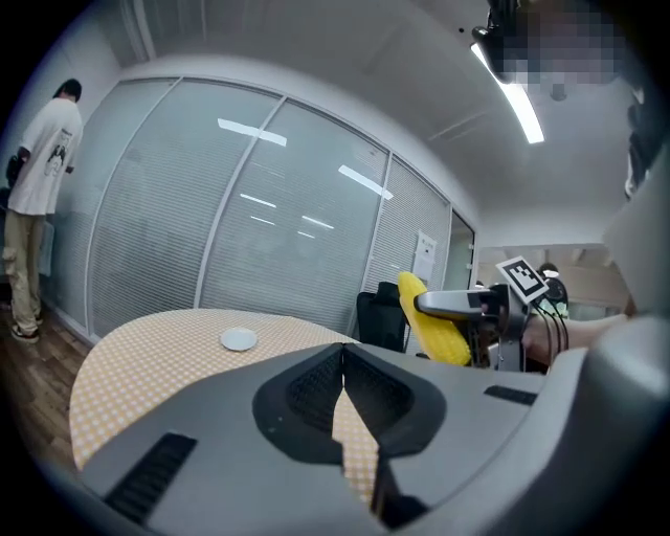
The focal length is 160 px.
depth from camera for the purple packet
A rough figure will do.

The camera can't see the purple packet from here.

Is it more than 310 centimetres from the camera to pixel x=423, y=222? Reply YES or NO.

NO

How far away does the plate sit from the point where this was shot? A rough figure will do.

Close to 46 centimetres.

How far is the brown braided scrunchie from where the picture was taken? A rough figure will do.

I can't spot any brown braided scrunchie.

